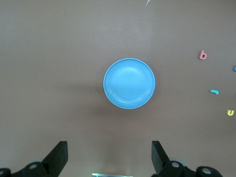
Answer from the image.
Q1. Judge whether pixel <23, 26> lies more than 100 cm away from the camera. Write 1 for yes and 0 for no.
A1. 0

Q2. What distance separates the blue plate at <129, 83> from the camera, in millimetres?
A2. About 563 mm

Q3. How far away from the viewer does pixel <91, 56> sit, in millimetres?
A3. About 544 mm

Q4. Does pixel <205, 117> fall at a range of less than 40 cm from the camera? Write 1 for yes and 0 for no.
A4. 0

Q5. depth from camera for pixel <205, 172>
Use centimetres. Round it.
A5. About 9 cm

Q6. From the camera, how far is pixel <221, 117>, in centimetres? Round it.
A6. About 61 cm

